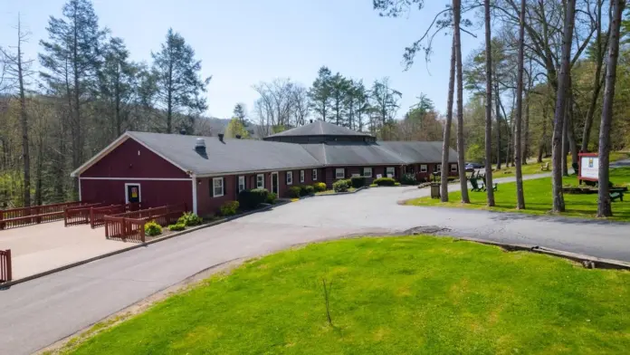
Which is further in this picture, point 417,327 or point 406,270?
point 406,270

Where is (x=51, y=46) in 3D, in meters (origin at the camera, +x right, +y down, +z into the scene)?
(-22.86, -11.33, 31.91)

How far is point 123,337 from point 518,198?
17398 millimetres

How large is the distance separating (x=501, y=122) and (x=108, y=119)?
54.7 meters

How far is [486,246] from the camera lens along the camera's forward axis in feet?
34.6

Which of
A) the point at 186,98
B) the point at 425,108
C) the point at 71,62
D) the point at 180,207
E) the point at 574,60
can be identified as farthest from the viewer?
the point at 425,108

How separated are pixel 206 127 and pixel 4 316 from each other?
6511 cm

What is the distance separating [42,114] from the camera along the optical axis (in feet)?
104

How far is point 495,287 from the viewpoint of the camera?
749 cm

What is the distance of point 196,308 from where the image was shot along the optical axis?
7.99m

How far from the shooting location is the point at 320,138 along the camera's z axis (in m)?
44.3

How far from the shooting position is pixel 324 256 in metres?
11.1

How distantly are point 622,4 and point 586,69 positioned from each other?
31.1 meters

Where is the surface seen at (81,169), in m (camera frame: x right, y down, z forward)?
(-14.74, -0.48, 23.20)

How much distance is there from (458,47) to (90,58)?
31.8m

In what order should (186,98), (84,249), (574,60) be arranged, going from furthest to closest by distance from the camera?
(186,98) → (574,60) → (84,249)

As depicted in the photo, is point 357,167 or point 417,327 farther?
point 357,167

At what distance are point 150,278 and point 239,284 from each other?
10.6 ft

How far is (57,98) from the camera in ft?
107

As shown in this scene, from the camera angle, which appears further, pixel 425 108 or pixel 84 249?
pixel 425 108

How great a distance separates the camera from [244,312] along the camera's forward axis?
7539 mm

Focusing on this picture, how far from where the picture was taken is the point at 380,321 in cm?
663

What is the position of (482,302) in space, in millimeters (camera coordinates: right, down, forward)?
(3152, 2354, 6914)
